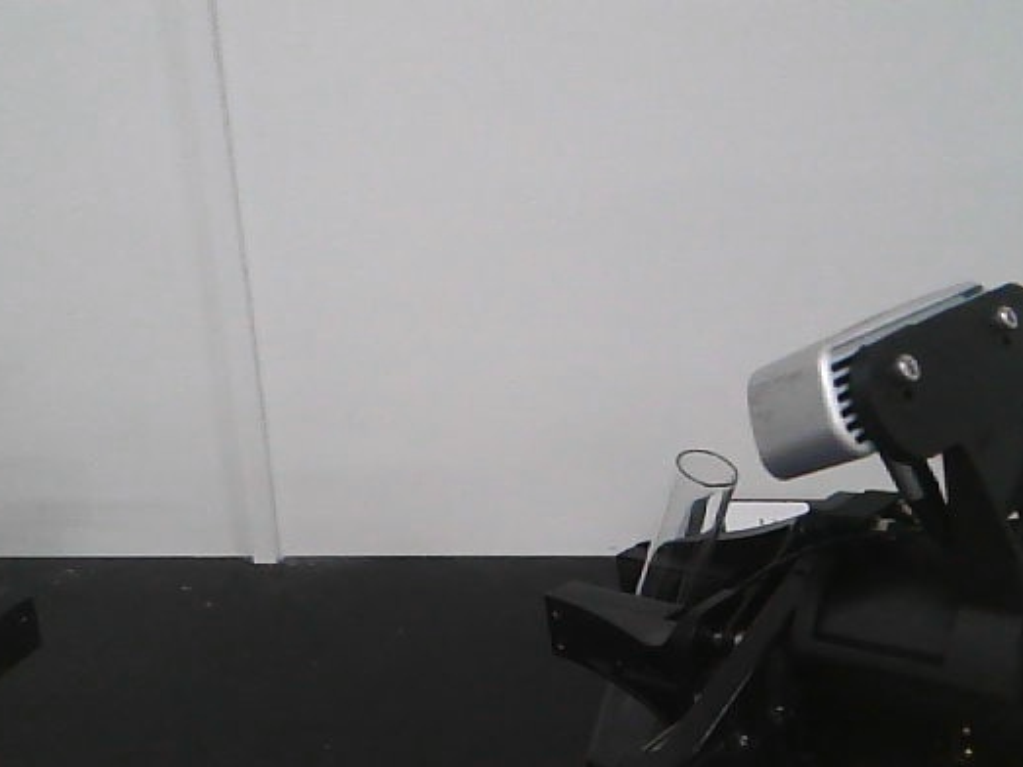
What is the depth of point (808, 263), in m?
0.881
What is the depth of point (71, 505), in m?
0.995
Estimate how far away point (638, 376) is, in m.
0.922
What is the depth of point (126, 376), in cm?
93.3
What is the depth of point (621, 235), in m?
0.871
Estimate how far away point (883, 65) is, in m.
0.812
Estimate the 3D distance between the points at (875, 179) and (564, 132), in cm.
28.0
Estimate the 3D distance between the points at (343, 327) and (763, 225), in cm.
39.6
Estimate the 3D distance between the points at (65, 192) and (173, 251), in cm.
10.3
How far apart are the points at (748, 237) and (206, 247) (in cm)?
49.1
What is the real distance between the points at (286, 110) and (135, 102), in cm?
13.0
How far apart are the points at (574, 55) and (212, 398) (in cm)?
46.0
